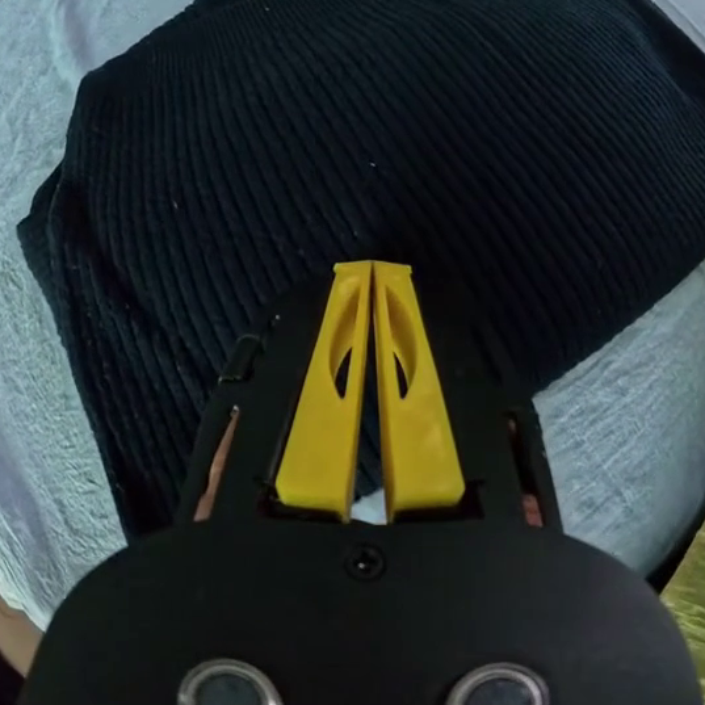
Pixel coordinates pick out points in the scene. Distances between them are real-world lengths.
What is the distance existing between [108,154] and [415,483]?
251mm

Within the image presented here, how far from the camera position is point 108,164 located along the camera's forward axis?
184mm

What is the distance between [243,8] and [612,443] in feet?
1.29

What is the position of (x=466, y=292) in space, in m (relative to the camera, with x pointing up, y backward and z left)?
(0.027, -0.168, -0.054)

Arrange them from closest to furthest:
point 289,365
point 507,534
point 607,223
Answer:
point 507,534 → point 289,365 → point 607,223

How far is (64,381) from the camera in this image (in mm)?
205

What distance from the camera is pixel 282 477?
0.07 metres

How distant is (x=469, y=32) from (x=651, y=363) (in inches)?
9.56

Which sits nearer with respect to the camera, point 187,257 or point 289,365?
point 289,365

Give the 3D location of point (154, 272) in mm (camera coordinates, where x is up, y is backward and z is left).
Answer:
(38, -175, 104)

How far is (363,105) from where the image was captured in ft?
0.57

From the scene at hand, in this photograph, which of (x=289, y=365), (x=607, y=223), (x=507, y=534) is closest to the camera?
(x=507, y=534)

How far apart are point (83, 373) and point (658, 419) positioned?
0.34 meters

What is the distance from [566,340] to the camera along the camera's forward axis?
0.17 metres

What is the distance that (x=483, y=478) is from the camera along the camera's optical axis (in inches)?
2.71

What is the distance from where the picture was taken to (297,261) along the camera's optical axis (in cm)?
17.2

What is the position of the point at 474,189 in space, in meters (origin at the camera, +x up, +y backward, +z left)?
(0.080, -0.169, -0.062)

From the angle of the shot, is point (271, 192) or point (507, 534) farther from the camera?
point (271, 192)

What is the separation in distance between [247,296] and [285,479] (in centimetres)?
12.0

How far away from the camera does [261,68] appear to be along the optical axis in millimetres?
180

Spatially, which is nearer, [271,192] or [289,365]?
[289,365]

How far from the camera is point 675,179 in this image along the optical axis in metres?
0.16

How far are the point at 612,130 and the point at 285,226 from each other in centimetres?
20.7
